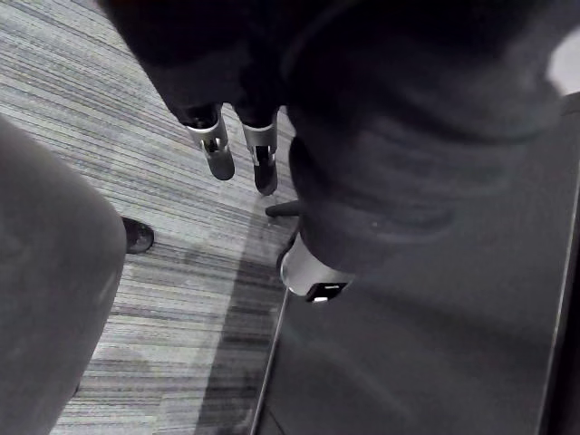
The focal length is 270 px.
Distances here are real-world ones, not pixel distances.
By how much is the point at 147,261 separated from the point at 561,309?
2.026 feet

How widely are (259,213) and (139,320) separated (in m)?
0.34

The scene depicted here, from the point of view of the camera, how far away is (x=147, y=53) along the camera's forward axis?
0.229 feet

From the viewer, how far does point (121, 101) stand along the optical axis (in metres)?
0.55

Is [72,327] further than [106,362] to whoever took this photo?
No

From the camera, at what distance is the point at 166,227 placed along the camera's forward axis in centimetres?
58.1

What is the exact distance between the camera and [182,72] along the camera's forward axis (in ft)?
0.26

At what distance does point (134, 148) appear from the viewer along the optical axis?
554mm

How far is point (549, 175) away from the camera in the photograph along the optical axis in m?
0.20

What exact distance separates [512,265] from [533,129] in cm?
19.8

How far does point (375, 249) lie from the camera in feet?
0.29

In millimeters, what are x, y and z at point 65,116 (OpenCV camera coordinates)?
(-426, -206, 505)

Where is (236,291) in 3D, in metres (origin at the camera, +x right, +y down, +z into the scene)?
(-0.144, 0.153, 0.660)

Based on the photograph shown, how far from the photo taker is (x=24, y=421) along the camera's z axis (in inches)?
4.01

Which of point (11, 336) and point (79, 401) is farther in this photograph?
point (79, 401)

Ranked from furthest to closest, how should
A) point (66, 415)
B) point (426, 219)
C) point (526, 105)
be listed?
point (66, 415), point (426, 219), point (526, 105)

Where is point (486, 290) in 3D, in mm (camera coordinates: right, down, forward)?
(151, 50, 220)

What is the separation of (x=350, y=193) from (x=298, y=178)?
17 millimetres

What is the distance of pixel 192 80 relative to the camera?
0.274 feet

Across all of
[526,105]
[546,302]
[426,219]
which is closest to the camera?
[526,105]

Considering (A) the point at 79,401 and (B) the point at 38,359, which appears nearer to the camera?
(B) the point at 38,359

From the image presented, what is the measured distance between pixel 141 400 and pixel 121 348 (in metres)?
0.12

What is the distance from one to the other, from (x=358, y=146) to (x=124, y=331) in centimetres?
64.7
